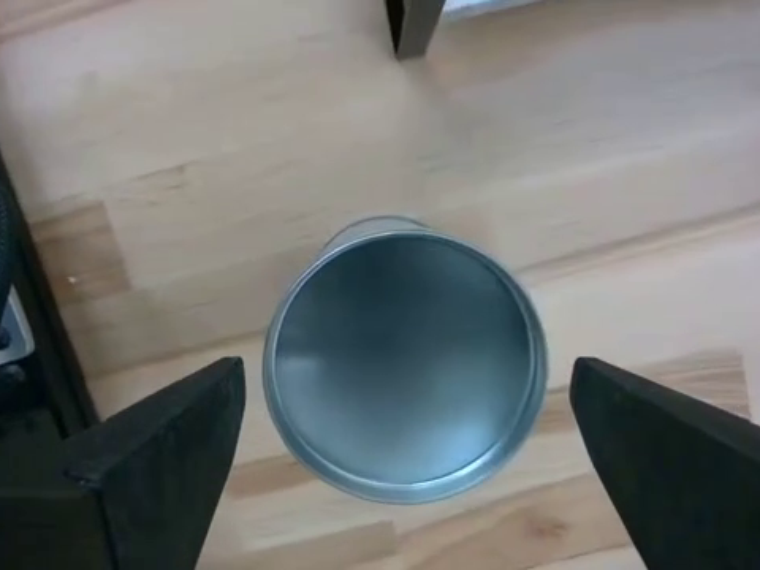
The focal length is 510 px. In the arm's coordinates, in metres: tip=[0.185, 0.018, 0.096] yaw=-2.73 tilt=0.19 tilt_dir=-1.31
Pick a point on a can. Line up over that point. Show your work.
Can: pixel (404, 377)
Going straight down, the gripper lands at: (403, 356)
Gap right in the picture ≈ 0.001 m
Gap up in the picture ≈ -0.006 m
Picture right, in the arm's axes = (cos(yaw), sin(yaw)) = (cos(-2.73), sin(-2.73)) = (-0.916, -0.400)
Picture up, in the arm's axes = (-sin(yaw), cos(yaw)) = (0.400, -0.916)
Move = gap right × picture right + gap up × picture up = 0.001 × (-0.916, -0.400) + (-0.006) × (0.400, -0.916) = (-0.003, 0.005) m
New position = tip + move = (0.185, 0.018) + (-0.003, 0.005) = (0.182, 0.023) m
Length of the move = √((-0.003)² + 0.005²) = 0.006 m
Lined up to begin with (within 0.02 m)? 0.006 < 0.02, so yes
